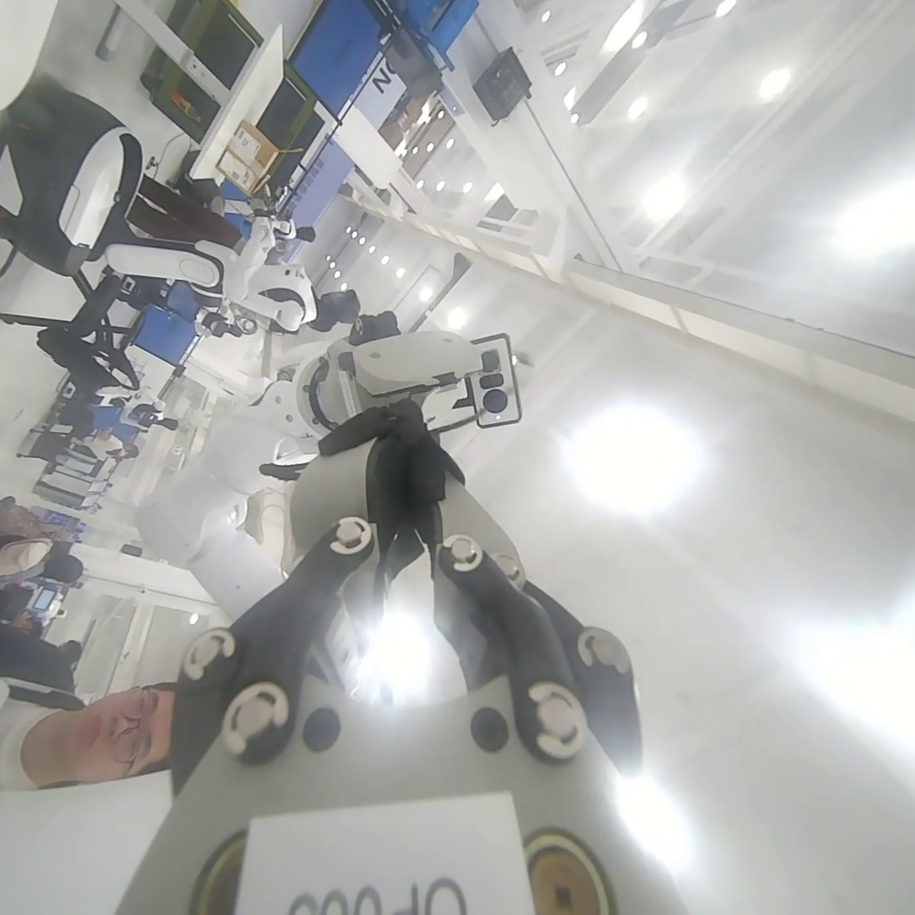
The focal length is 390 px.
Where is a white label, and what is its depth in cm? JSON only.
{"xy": [454, 856], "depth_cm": 4.7}
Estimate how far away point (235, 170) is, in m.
1.715
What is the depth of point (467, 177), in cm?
665.2
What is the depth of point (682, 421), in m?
4.309
